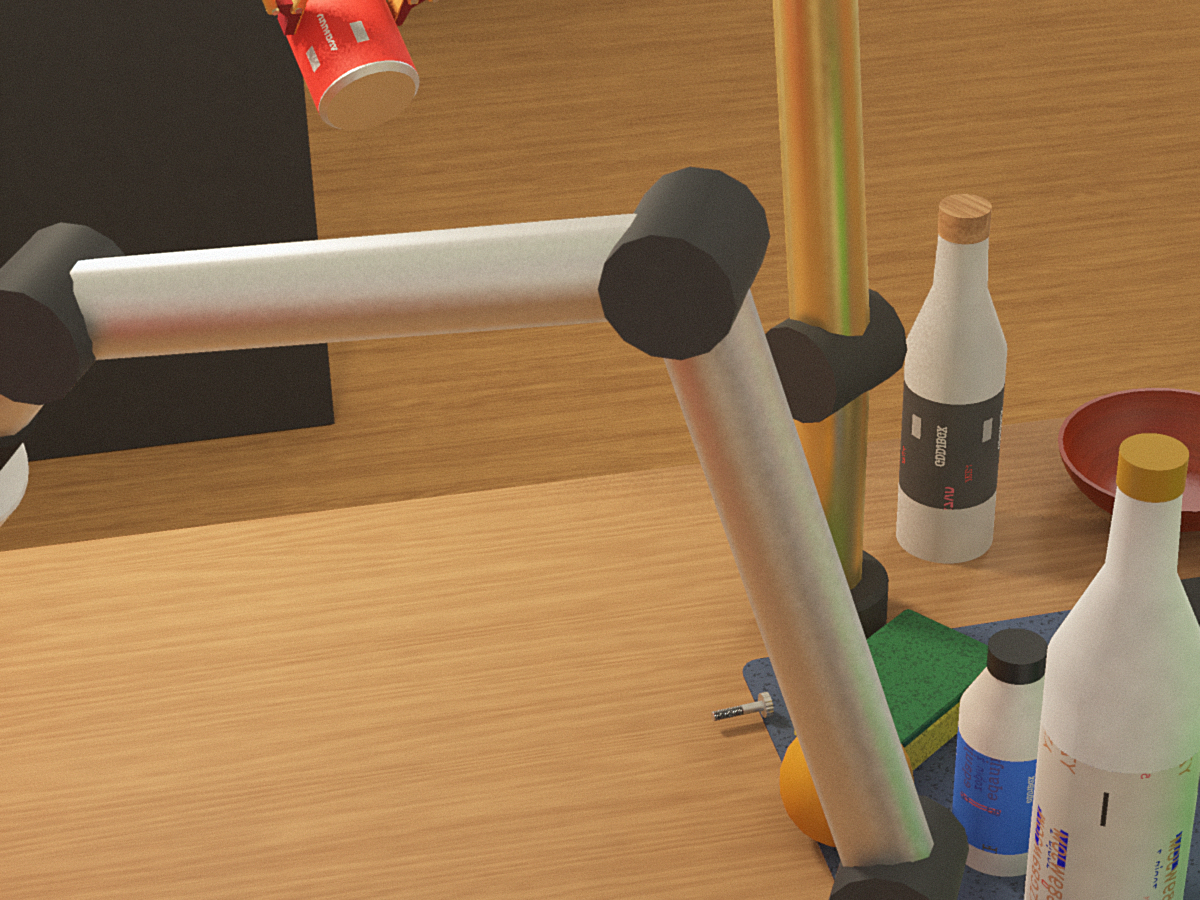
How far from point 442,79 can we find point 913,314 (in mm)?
938

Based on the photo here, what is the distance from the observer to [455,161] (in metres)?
3.503

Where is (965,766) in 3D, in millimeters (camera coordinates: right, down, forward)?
(188, 162, 1313)

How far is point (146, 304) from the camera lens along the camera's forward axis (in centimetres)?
105.5

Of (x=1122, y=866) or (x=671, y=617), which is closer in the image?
(x=1122, y=866)

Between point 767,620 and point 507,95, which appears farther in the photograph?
point 507,95

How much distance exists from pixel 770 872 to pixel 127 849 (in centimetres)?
34.3

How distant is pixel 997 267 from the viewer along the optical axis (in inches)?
126.80

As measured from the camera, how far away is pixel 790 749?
1345 mm

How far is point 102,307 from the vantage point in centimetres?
106.0

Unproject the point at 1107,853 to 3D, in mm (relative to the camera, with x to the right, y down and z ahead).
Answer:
(238, 189, 1199)

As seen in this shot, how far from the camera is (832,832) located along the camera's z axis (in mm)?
1143

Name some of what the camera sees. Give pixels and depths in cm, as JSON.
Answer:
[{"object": "bolt", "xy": [746, 709], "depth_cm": 144.1}]

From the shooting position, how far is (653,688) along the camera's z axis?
147.6 centimetres

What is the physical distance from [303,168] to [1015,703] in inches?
63.88

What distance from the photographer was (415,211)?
3.381 meters

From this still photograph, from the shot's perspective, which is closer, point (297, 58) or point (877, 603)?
point (877, 603)

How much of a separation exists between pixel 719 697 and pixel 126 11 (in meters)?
1.412
